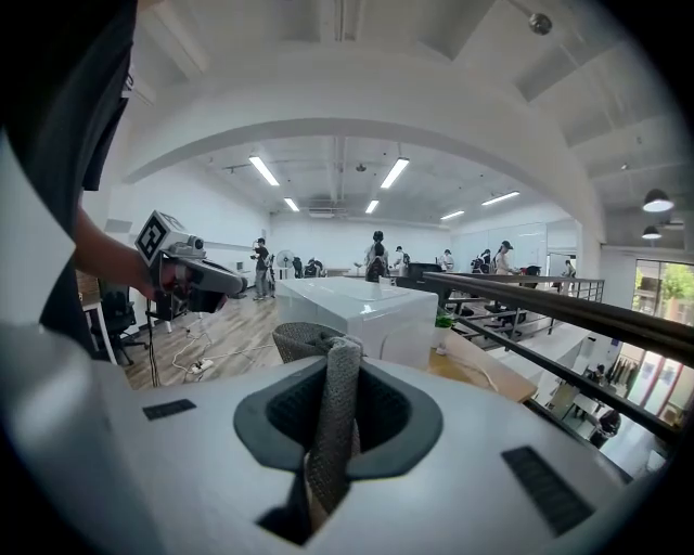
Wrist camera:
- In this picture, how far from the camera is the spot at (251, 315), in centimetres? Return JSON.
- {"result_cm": 282}
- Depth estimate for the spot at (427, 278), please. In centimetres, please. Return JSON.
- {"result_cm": 120}
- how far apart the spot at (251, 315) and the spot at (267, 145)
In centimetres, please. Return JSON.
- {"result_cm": 345}
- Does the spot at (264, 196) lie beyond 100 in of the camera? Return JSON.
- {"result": true}
